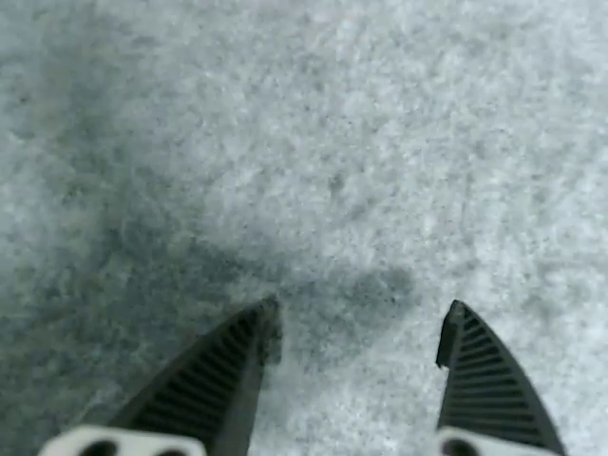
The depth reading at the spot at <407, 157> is 14 cm.
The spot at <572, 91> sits 15 cm from the camera.
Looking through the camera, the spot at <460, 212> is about 14 cm away.
